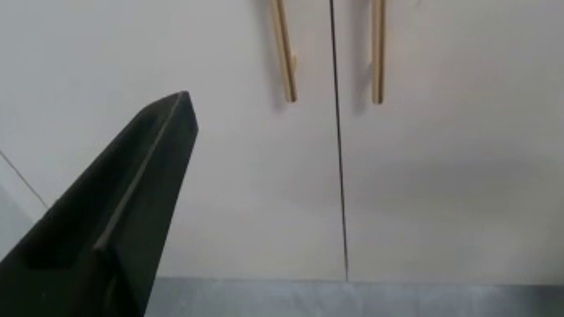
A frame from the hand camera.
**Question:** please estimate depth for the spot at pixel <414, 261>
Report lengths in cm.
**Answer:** 82.6

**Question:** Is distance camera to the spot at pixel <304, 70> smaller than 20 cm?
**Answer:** No

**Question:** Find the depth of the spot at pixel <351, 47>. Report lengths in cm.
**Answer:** 47.5

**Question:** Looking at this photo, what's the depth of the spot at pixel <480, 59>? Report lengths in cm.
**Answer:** 46.7

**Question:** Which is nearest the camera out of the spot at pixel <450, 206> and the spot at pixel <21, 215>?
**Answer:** spot at pixel <450, 206>

